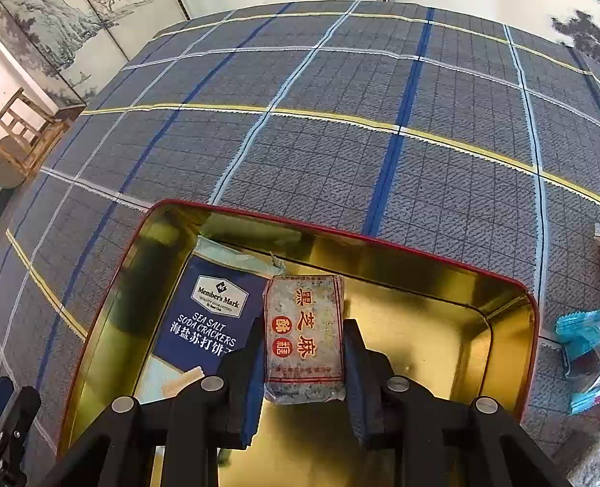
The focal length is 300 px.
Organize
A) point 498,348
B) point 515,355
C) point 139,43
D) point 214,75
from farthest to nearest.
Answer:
point 139,43, point 214,75, point 498,348, point 515,355

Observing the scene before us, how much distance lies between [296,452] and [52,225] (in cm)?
31.5

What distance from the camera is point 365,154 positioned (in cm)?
18.6

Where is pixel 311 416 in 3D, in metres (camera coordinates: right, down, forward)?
(0.005, 0.082, 0.124)

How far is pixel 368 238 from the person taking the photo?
0.103 m

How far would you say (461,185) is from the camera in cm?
16.1

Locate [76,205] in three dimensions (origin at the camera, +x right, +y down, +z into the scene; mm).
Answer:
(-227, -40, 239)

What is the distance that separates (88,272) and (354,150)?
0.727ft

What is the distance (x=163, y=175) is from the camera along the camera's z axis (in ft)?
0.721

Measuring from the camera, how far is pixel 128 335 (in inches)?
5.40

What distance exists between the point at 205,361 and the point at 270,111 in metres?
0.189

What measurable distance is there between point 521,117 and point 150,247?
27.7cm

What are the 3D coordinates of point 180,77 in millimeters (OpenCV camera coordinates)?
(-142, -199, 298)

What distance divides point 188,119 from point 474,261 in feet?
0.842

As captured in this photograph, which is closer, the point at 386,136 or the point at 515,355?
the point at 515,355

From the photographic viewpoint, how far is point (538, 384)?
0.337ft

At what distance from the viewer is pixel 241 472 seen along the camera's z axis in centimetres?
11.6

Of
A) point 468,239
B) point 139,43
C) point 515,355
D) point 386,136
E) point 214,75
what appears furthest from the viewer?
point 139,43

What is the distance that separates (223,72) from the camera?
10.86 inches

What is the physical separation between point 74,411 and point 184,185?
169 millimetres

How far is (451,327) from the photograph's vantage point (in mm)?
127

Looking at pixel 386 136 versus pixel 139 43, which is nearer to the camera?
pixel 386 136

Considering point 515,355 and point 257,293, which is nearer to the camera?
point 515,355
